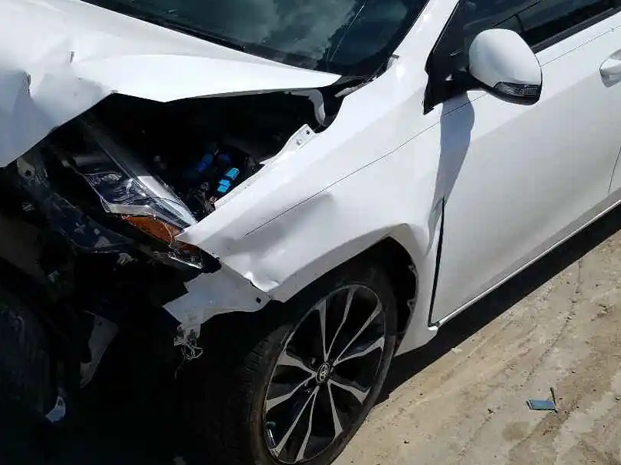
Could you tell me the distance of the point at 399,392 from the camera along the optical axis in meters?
3.84

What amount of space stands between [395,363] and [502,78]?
1.34 metres

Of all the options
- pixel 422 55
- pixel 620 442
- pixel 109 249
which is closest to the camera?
pixel 109 249

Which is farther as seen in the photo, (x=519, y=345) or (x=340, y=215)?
(x=519, y=345)

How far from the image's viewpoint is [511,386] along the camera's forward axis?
395 cm

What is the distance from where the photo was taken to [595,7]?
392 centimetres

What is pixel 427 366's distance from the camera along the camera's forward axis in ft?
13.2

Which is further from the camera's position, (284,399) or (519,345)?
(519,345)

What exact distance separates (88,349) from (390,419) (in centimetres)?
130

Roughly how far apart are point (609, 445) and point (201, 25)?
203cm

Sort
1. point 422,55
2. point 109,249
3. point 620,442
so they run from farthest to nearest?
point 620,442, point 422,55, point 109,249

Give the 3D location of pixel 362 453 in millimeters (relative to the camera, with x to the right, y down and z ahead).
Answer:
(174, 744, 3520)

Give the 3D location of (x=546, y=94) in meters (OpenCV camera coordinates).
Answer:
(0.81, -0.48, 3.61)

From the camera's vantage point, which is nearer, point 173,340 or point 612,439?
point 173,340

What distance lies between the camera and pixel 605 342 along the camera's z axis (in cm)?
430

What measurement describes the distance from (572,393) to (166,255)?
200cm

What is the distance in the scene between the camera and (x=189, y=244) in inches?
101

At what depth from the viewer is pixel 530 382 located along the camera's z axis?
3.99m

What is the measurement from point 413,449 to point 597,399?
0.83m

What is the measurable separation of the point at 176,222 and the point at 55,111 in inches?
16.3

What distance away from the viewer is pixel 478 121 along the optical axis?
10.9 ft

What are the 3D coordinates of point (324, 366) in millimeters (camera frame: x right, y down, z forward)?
(42, 404, 3151)

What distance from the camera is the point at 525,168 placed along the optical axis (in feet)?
11.8
